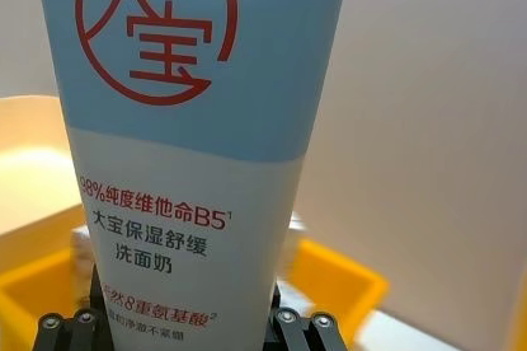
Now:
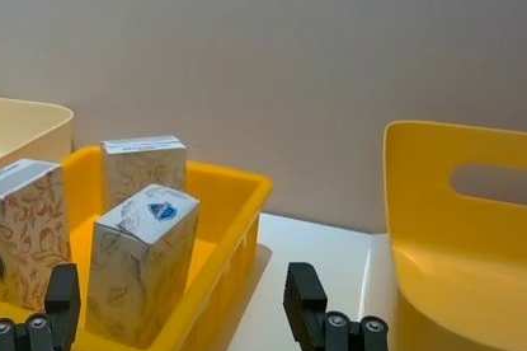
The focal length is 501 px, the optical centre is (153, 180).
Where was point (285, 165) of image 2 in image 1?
[401, 261]
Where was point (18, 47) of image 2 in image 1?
hidden
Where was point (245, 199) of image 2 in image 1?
[353, 293]
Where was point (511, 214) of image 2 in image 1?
out of view
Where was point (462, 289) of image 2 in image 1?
out of view
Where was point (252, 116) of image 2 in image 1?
[377, 201]
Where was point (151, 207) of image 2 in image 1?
hidden
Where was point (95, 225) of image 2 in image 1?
hidden
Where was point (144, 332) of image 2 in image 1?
out of view
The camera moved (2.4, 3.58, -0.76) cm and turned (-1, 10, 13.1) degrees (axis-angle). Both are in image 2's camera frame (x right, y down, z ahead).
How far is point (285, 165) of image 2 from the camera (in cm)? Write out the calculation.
In image 1: (401, 261)
Lens distortion: small
Without the rotation = (401, 261) rotated by (1, -10, -13.1) degrees = (310, 202)
Shift in y = 202 − 165 = 37 px
Pixels from centre = 202 − 180 = 22 px
Depth = (focal length × move down − pixels from centre × move ahead) ÷ shift = (501 × 3.58 − 22 × (-0.76)) ÷ 37 = (1793.58 − (-16.72)) ÷ 37 = 1810.3 ÷ 37 = 48.9 cm
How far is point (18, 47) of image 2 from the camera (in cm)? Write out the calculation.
In image 1: hidden, so can't triangulate
Estimated depth ≈ 57.1 cm
